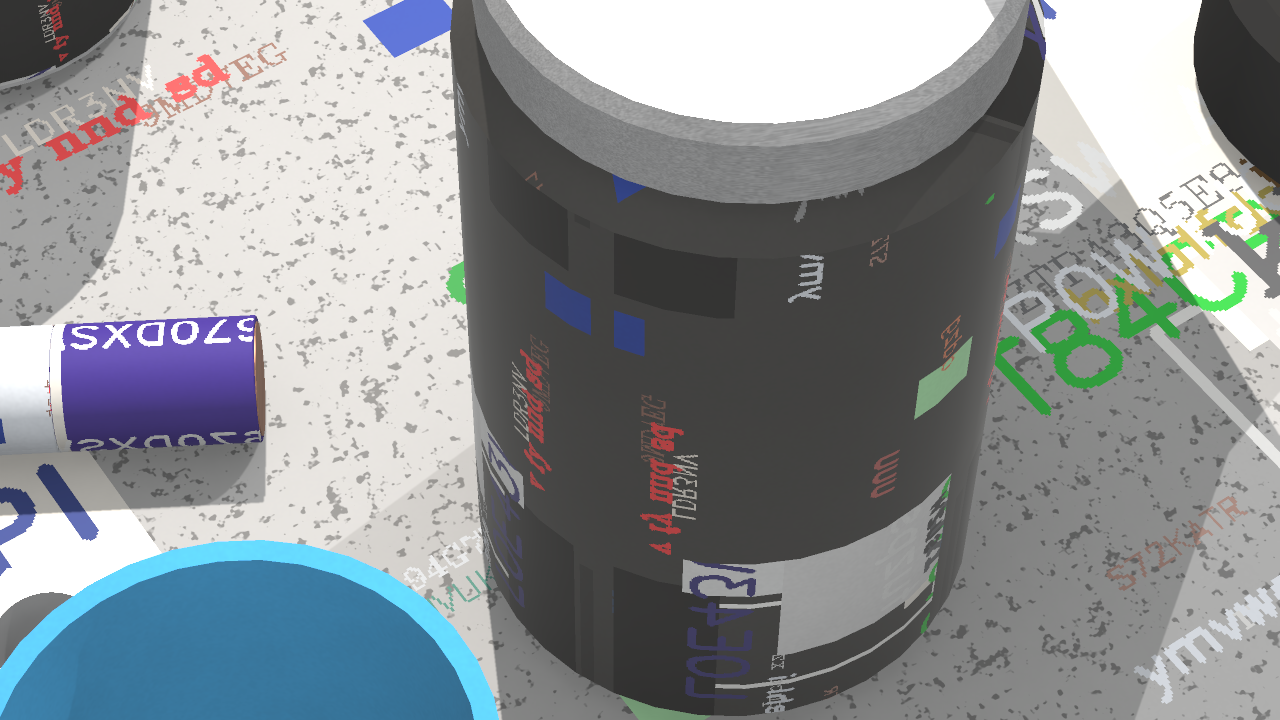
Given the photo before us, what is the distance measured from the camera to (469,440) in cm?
52.7

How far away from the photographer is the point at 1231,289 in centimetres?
54.6

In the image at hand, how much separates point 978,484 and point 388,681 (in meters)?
0.14

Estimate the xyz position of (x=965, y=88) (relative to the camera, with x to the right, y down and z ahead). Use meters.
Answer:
(0.040, -0.034, 0.392)

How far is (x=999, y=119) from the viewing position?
0.41 m

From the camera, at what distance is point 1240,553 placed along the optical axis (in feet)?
1.69

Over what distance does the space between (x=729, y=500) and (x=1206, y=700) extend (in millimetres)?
102

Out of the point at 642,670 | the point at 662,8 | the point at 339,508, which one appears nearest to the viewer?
the point at 662,8

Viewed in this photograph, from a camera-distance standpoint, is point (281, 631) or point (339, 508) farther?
point (339, 508)

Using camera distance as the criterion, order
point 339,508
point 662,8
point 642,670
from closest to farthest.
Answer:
point 662,8
point 642,670
point 339,508

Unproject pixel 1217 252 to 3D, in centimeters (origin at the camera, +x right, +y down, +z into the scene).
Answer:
(10.0, -1.9, 55.1)

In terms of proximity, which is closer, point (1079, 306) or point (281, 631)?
point (281, 631)

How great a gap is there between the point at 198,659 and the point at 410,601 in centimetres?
3.5

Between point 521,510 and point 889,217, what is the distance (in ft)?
0.32

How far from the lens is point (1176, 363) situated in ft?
1.76

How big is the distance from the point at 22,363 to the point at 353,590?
13.0 centimetres

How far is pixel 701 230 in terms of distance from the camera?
0.40 metres

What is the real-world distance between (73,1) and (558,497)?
0.16 metres

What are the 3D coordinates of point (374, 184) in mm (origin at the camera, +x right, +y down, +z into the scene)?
(-47, -31, 559)

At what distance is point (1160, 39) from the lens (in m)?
0.58

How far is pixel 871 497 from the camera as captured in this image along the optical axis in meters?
0.45

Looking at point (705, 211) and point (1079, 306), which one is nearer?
point (705, 211)

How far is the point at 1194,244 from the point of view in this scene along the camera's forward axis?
55.2 cm
